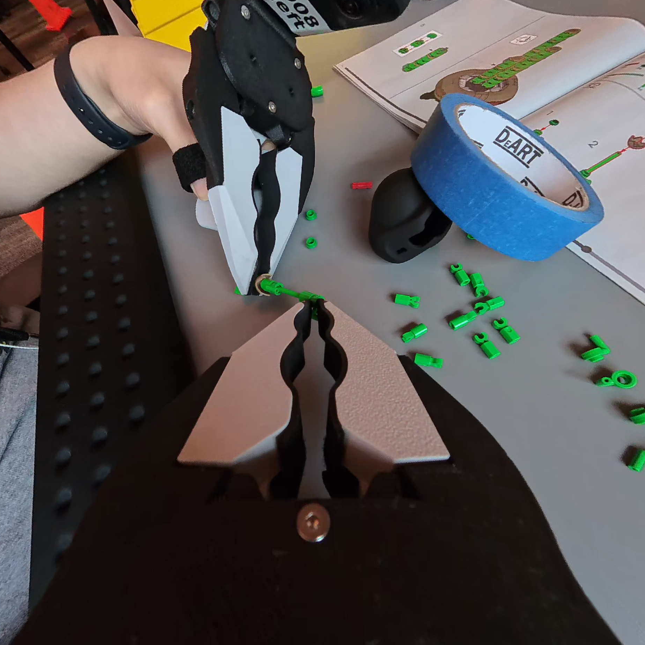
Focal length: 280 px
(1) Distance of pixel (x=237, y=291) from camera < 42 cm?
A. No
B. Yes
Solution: B
